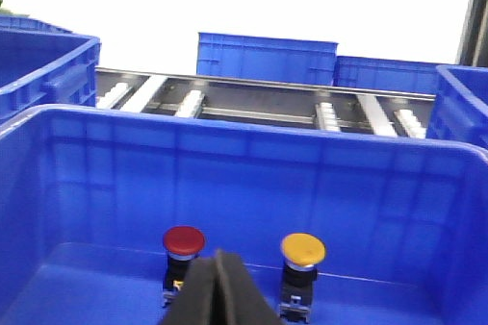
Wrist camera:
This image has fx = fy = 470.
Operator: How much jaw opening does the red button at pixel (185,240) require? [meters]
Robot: 0.036
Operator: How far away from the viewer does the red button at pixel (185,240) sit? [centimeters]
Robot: 41.4
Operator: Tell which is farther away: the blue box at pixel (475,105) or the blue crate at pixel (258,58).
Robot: blue crate
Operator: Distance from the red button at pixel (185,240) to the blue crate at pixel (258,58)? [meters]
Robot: 0.983
